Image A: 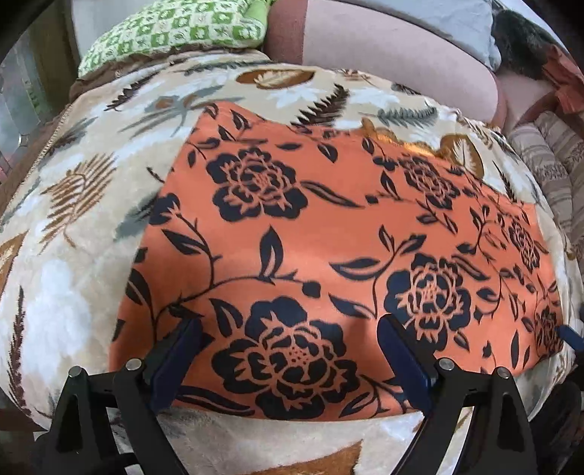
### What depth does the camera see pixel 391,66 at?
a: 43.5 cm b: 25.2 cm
a

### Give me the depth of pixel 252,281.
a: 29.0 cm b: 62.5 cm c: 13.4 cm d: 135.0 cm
c

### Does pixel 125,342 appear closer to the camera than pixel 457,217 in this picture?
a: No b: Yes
b

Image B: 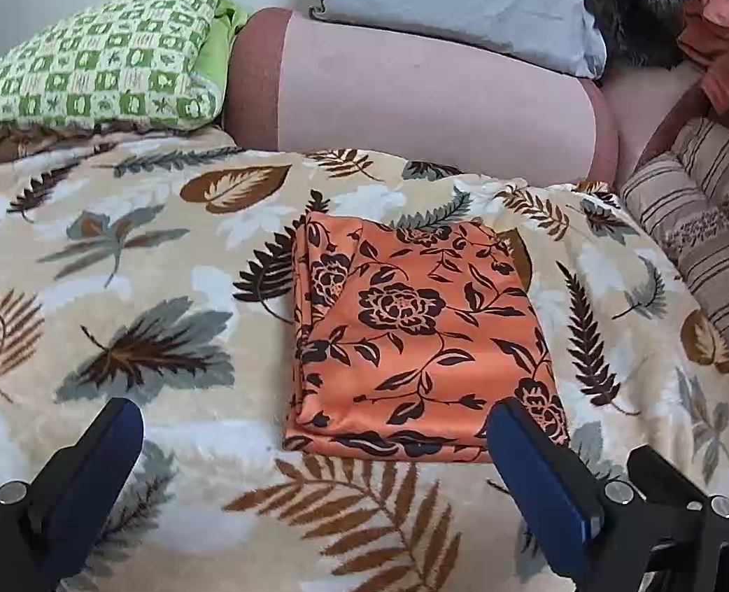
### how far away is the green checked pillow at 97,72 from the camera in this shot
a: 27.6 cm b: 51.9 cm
b

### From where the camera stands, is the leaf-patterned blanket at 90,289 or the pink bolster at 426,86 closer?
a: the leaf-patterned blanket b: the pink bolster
a

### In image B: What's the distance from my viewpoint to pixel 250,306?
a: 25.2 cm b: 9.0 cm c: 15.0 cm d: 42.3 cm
d

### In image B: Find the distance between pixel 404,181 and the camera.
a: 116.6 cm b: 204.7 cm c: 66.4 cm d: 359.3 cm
c

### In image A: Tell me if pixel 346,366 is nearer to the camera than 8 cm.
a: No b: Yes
a

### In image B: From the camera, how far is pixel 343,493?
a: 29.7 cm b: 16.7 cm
a

